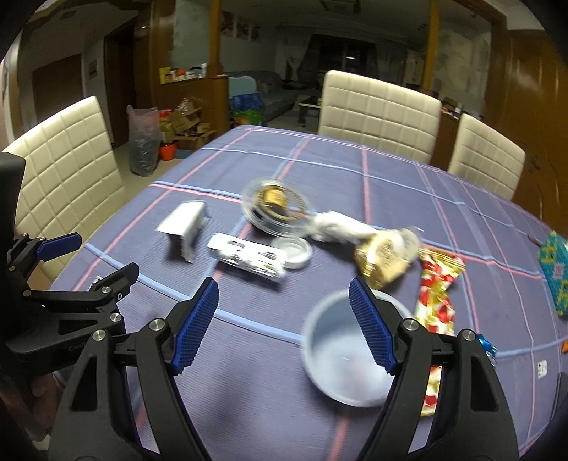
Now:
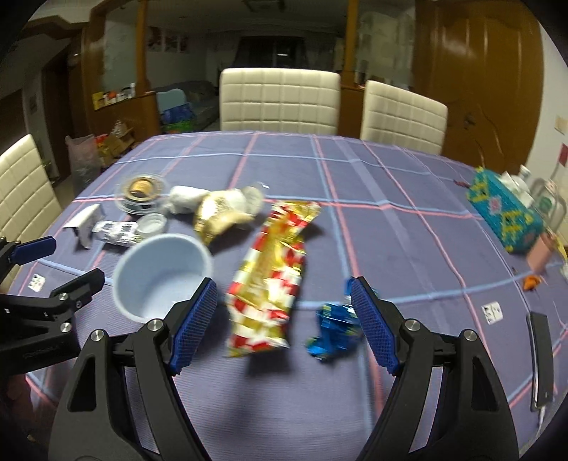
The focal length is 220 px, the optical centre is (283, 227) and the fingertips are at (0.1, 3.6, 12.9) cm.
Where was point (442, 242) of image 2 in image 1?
[523, 302]
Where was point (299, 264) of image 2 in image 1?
[451, 321]
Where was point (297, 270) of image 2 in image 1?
[451, 327]
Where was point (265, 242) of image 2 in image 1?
[428, 297]
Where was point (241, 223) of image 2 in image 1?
[404, 272]
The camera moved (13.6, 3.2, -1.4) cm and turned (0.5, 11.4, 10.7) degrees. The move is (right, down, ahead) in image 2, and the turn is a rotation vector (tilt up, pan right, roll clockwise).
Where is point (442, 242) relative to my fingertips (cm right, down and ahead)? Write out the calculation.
In image 1: (523, 302)
Lens distortion: too large to triangulate
Depth: about 25.8 cm
Right of the camera: about 23.1 cm
Down from the camera: about 2.2 cm
Offset = (right, down, depth) - fingertips = (23.1, 2.2, 25.8) - (0.1, 3.6, 12.9) = (23.0, -1.4, 12.9) cm
Between the fingers? no
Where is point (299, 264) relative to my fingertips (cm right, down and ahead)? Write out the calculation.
In image 1: (451, 321)
Lens distortion: too large to triangulate
Depth: about 20.1 cm
Right of the camera = (x - centre x) * depth / focal length = (299 - 283) * 20.1 / 220 = 1.5 cm
Down from the camera = (y - centre y) * depth / focal length = (264 - 227) * 20.1 / 220 = 3.4 cm
Offset = (right, down, depth) - fingertips = (1.5, 3.4, 20.1) - (0.1, 3.6, 12.9) = (1.4, -0.2, 7.2) cm
Between the fingers? no
